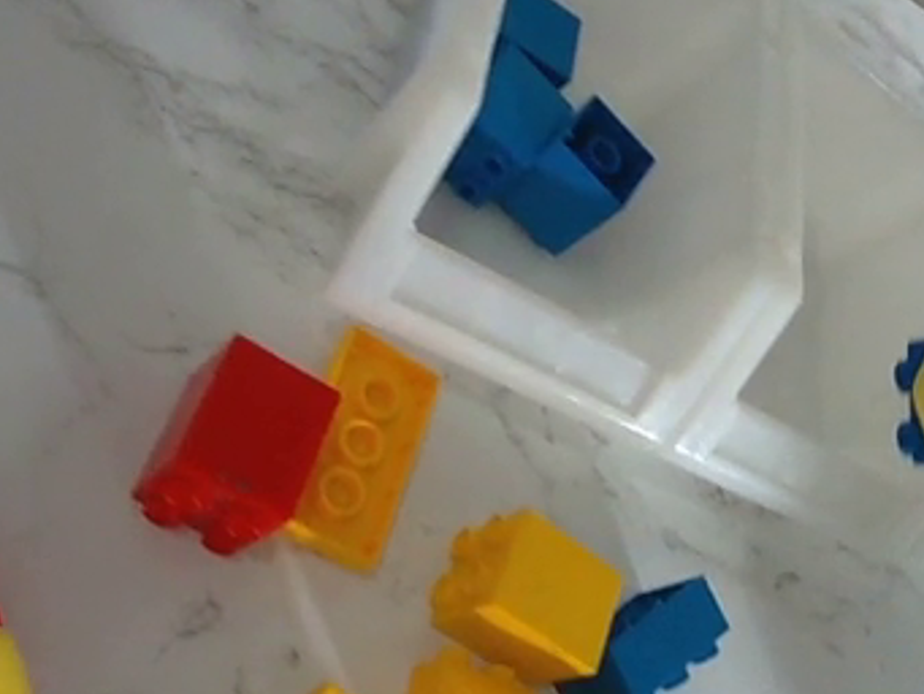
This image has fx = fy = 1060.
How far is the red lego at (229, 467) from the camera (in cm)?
26.1
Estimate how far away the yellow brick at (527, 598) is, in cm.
29.7
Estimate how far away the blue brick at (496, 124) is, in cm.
36.6
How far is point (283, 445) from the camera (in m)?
0.259
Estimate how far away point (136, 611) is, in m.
0.255
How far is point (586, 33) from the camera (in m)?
0.407
